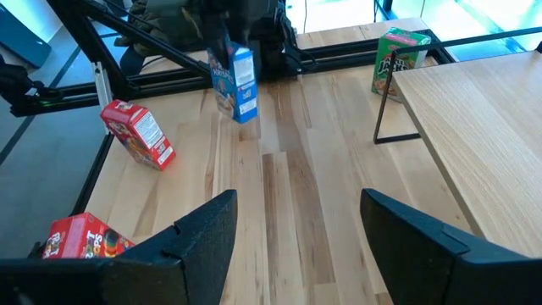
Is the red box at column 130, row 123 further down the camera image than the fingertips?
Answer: no
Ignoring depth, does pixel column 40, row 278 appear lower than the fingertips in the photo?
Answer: yes
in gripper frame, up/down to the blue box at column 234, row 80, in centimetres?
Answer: up: 0.9 cm
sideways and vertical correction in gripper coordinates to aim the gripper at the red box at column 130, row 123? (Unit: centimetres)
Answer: left: 23.5 cm, down: 5.0 cm
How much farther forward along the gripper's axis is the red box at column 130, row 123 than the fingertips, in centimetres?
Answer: 31.4 cm
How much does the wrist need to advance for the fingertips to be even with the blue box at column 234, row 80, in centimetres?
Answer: 35.4 cm
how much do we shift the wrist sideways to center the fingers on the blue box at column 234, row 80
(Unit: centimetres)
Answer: left: 7.8 cm
